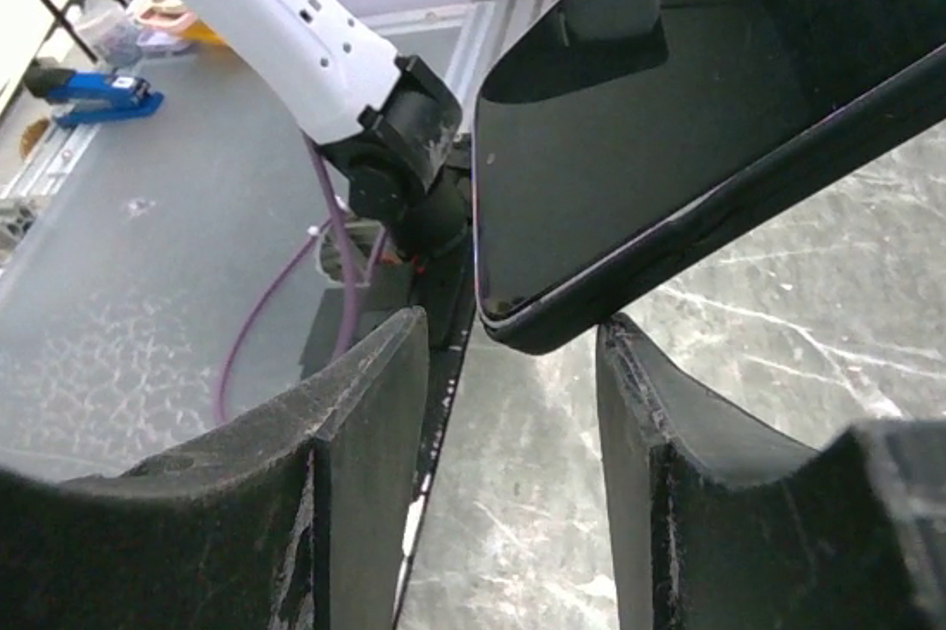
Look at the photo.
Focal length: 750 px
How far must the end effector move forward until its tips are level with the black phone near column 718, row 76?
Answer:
approx. 0.014 meters
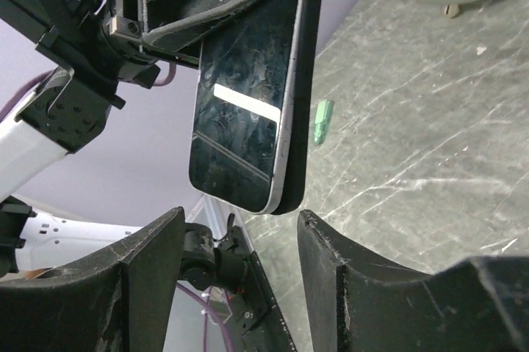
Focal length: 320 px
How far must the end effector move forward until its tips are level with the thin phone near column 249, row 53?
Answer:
approx. 0.062 meters
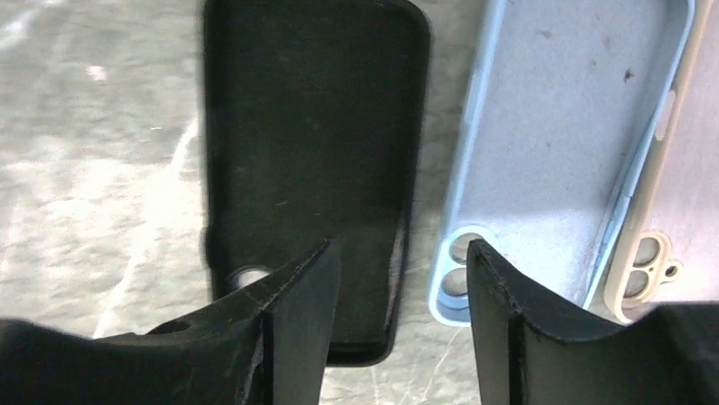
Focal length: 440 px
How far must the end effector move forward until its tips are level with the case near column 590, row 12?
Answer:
approx. 0.069 meters
